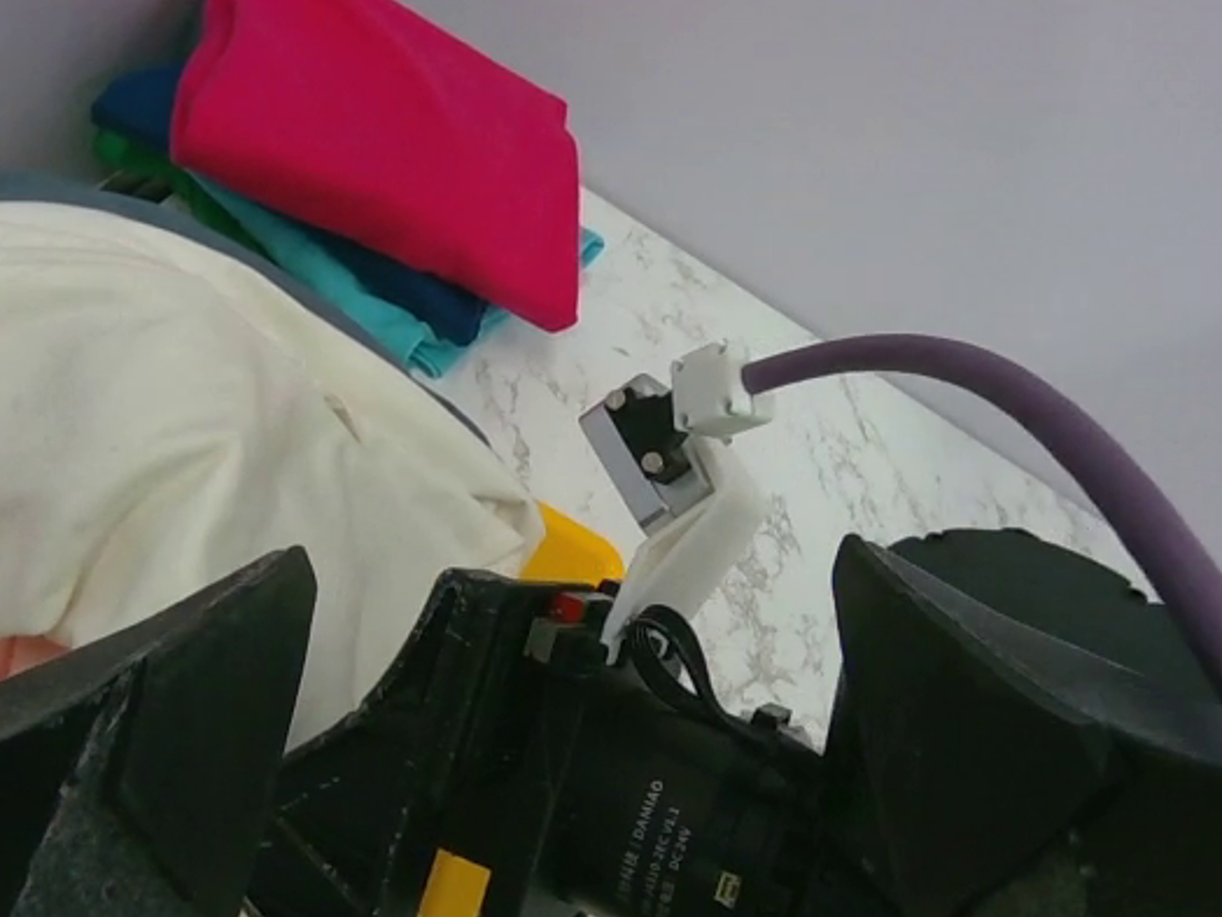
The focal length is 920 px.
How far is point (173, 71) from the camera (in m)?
0.495
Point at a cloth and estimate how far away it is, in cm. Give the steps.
Pixel: (329, 103)
Opposite edges: (203, 32), (578, 212)
Size in the image = √((578 - 203)² + (212 - 32)²) = 416 px
Physical size ≈ 22.9 cm
Distance from the camera = focal length × physical size / size in the image = 920 × 22.9 / 416 = 50.6 cm
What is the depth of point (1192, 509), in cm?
83.2
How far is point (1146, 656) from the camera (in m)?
0.140
